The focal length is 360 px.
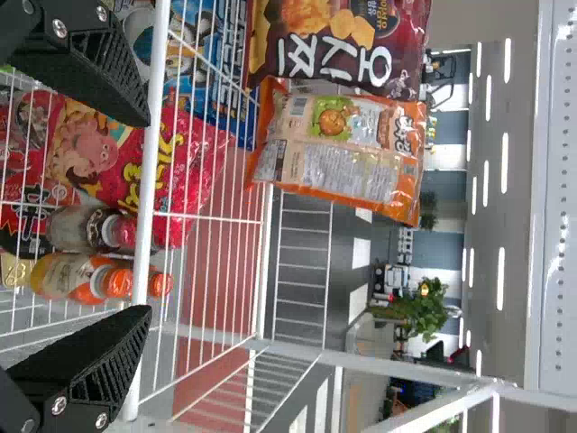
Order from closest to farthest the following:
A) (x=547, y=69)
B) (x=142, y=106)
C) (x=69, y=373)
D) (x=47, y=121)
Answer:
(x=69, y=373) → (x=142, y=106) → (x=547, y=69) → (x=47, y=121)

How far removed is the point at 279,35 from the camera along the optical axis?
0.436 meters

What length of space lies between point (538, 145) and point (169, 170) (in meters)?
0.464

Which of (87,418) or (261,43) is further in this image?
(261,43)

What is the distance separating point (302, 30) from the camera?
17.08 inches

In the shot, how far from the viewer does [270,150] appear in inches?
17.71

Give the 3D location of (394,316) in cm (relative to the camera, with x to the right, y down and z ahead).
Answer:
(217.1, 217.4, 755.2)

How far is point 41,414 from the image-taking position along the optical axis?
8.6 centimetres

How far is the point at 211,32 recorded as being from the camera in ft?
1.689

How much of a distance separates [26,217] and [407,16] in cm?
61.0

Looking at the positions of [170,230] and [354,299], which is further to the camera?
[354,299]

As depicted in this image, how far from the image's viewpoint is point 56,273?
45.6 centimetres

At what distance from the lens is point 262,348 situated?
0.520 m

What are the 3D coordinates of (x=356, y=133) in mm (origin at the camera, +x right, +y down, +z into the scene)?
(79, -100, 439)

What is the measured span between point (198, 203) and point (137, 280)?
0.220 meters

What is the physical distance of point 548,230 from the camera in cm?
41.5

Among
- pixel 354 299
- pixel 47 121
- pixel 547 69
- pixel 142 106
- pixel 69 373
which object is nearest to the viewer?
pixel 69 373

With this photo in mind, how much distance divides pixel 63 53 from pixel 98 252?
432mm

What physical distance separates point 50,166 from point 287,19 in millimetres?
370

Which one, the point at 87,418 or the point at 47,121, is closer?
the point at 87,418

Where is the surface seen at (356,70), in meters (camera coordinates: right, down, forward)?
(0.082, -0.183, 0.451)

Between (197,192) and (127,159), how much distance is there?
0.330ft

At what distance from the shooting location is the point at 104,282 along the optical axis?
1.477 ft
